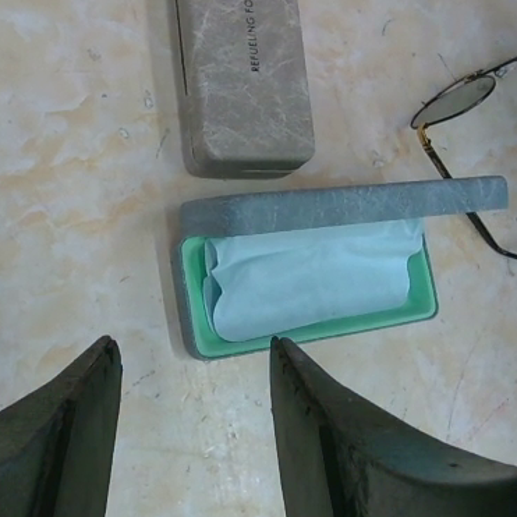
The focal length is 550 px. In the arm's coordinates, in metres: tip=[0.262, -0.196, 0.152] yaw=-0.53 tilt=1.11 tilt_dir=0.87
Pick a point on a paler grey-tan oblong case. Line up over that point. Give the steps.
Paler grey-tan oblong case: at (245, 113)
Where the gripper would land: (111, 373)
Gap right in the image ≈ 0.060 m
Gap up in the image ≈ 0.133 m
Image right, in the arm's axes = (cos(yaw), sin(yaw)) = (cos(-0.53), sin(-0.53)) = (0.863, -0.506)
Image up, in the arm's axes = (-sin(yaw), cos(yaw)) = (0.506, 0.863)
Move = gap right × image right + gap up × image up = 0.060 × (0.863, -0.506) + 0.133 × (0.506, 0.863) = (0.119, 0.084) m
New position = tip + move = (0.262, -0.196) + (0.119, 0.084) = (0.381, -0.112) m
Distance to move = √(0.119² + 0.084²) = 0.146 m
Lined up before moving (within 0.02 m)? 0.146 ≥ 0.02, so no
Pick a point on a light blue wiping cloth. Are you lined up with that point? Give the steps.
Light blue wiping cloth: at (273, 282)
Where the gripper would land: (111, 373)
Gap right in the image ≈ 0.089 m
Gap up in the image ≈ 0.051 m
Image right, in the arm's axes = (cos(yaw), sin(yaw)) = (cos(-0.53), sin(-0.53)) = (0.863, -0.506)
Image up, in the arm's axes = (-sin(yaw), cos(yaw)) = (0.506, 0.863)
Move = gap right × image right + gap up × image up = 0.089 × (0.863, -0.506) + 0.051 × (0.506, 0.863) = (0.103, -0.001) m
New position = tip + move = (0.262, -0.196) + (0.103, -0.001) = (0.365, -0.197) m
Distance to move = √(0.103² + (-0.001)²) = 0.103 m
Lined up (within 0.02 m)? 0.103 ≥ 0.02, so no
